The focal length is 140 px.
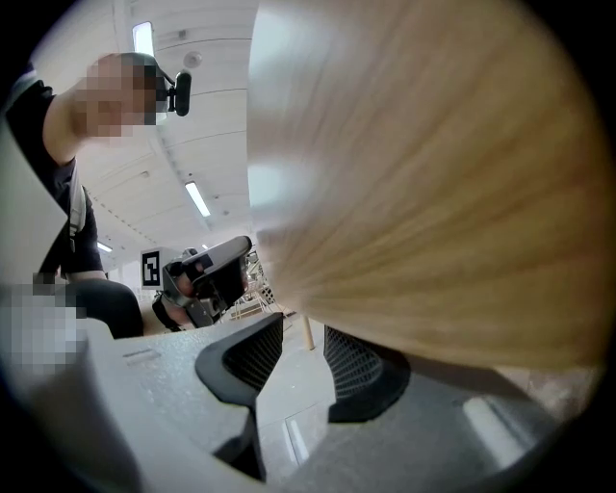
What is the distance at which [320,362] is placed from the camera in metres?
0.517

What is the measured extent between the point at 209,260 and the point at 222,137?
2795 millimetres

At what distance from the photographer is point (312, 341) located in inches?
25.35

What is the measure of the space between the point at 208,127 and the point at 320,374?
3.010 meters

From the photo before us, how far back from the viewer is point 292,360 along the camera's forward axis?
1.964ft

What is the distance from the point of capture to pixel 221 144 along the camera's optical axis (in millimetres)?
2020

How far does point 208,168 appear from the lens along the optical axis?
2314 millimetres

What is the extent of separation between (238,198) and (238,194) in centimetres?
16.5

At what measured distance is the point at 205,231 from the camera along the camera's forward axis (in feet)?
13.401

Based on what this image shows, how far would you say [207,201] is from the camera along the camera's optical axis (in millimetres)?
3063

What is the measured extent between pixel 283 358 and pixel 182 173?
3.242 meters

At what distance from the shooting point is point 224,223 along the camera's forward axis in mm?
4251

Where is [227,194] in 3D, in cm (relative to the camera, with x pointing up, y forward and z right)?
(118.9, 322.3, -193.8)

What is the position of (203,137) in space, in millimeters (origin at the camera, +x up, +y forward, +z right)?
(1697, 1718, -1644)

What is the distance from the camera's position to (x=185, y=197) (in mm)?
2580

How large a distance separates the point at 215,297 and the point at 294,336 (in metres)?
0.877

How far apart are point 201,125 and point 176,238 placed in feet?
11.580

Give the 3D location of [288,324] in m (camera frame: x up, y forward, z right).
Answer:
(-0.712, 1.163, -0.158)
